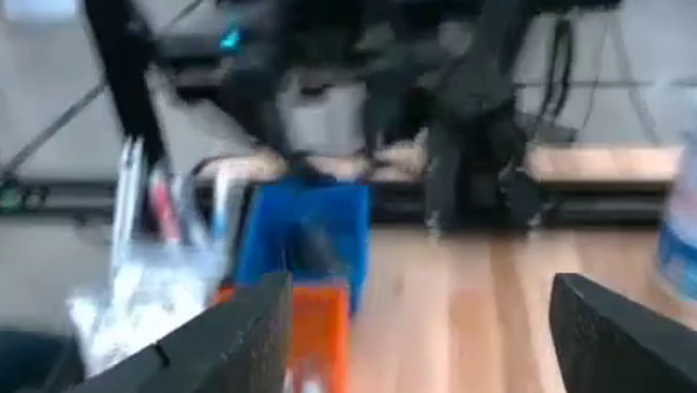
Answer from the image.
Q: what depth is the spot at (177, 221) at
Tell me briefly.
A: Estimated at 59.0 centimeters.
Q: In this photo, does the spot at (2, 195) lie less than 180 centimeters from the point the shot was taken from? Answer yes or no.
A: Yes.
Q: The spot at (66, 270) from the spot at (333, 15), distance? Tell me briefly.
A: About 185.5 centimeters.
